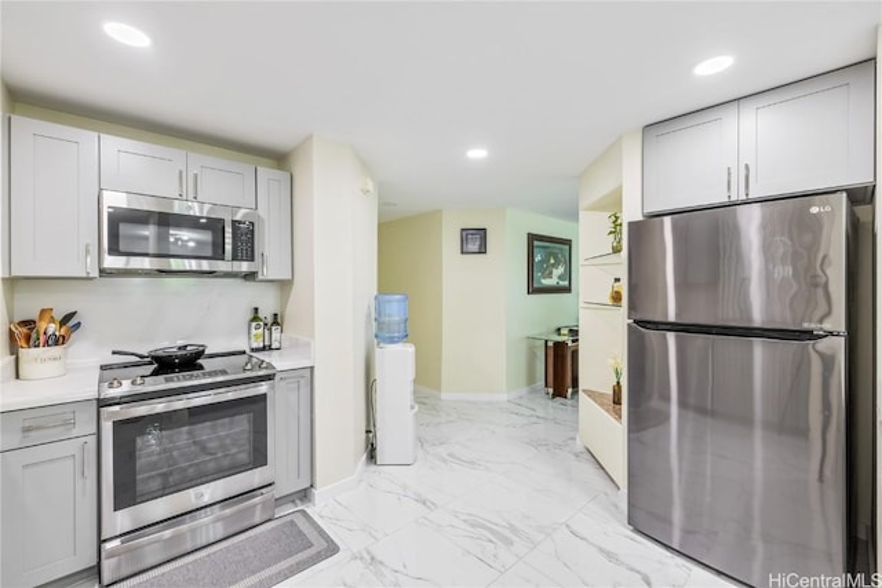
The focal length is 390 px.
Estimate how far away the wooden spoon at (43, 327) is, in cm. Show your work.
Edges: (46, 307), (39, 347)
Real size parallel to the image plane ≈ 21.0 cm
Apparent size = √((46 − 39)² + (347 − 307)²) = 41 px
Depth = focal length × real size ÷ apparent size = 390 × 21.0 ÷ 41 = 199.8 cm
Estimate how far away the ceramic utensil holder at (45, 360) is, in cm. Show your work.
Edges: (17, 364), (67, 361)
Real size parallel to the image plane ≈ 25.4 cm
Apparent size = √((67 − 17)² + (364 − 361)²) = 50 px
Depth = focal length × real size ÷ apparent size = 390 × 25.4 ÷ 50 = 198.1 cm
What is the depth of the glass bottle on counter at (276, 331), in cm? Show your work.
Edges: (275, 312), (275, 350)
Real size parallel to the image plane ≈ 28.3 cm
Apparent size = 350 − 312 = 38 px
Depth = focal length × real size ÷ apparent size = 390 × 28.3 ÷ 38 = 290.4 cm
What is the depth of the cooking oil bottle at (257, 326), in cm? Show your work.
Edges: (256, 306), (256, 351)
Real size parallel to the image plane ≈ 33.7 cm
Apparent size = 351 − 306 = 45 px
Depth = focal length × real size ÷ apparent size = 390 × 33.7 ÷ 45 = 292.1 cm
